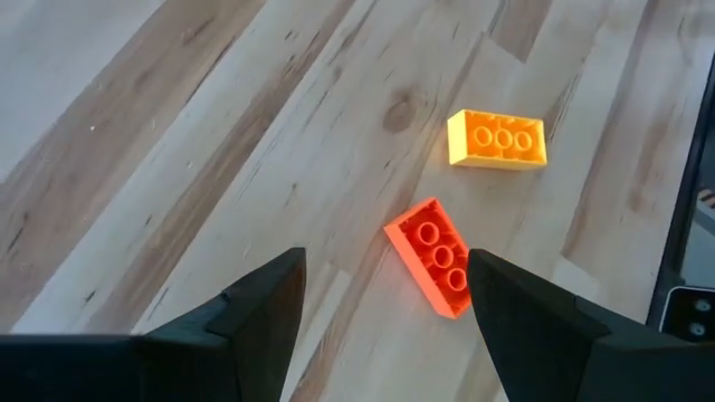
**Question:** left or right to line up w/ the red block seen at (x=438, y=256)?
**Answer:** right

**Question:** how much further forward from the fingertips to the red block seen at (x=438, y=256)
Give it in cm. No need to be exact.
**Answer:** 10 cm

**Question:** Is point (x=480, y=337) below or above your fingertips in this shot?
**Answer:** below

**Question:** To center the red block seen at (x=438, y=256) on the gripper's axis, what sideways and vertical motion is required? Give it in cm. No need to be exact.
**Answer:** right 4 cm; down 5 cm

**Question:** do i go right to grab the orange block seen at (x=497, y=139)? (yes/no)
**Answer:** yes

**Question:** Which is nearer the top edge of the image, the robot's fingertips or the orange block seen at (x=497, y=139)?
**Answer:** the orange block seen at (x=497, y=139)

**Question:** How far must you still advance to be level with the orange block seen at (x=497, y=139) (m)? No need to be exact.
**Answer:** 0.15 m

